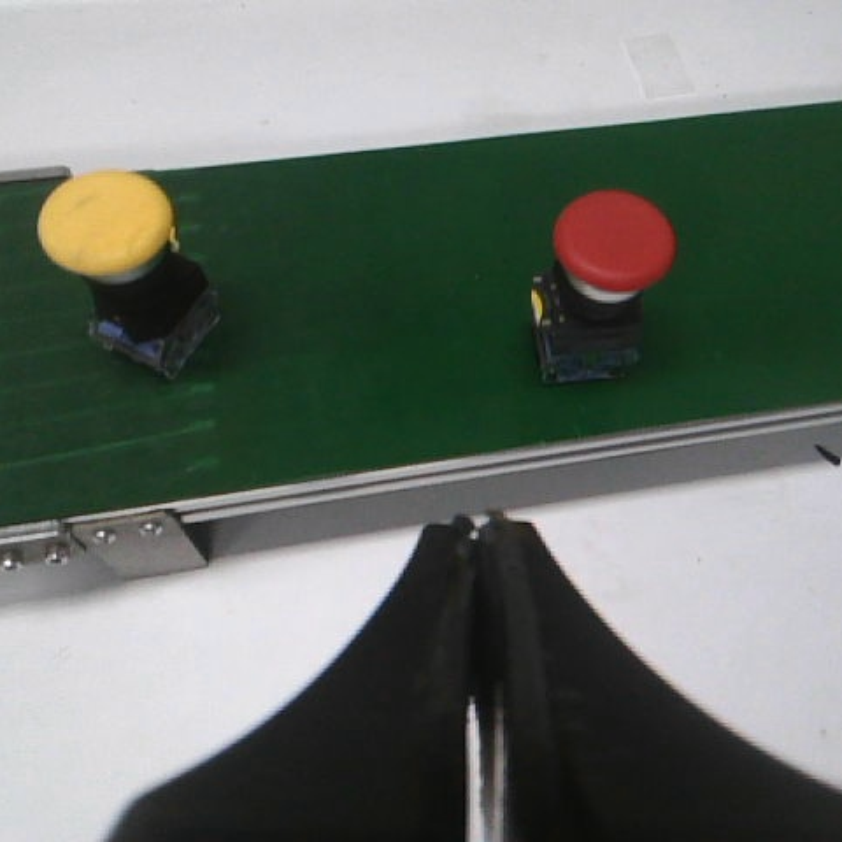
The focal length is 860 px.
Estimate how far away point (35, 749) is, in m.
0.322
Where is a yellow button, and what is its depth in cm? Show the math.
Position in the image: (107, 220)
Edges: (105, 171), (105, 278)
Apparent size = 278 - 171 = 107 px
Actual size ≈ 3.2 cm
Depth = focal length * actual size / apparent size = 860 * 3.2 / 107 = 25.7 cm
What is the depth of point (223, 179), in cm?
35.9
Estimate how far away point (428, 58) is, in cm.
49.1
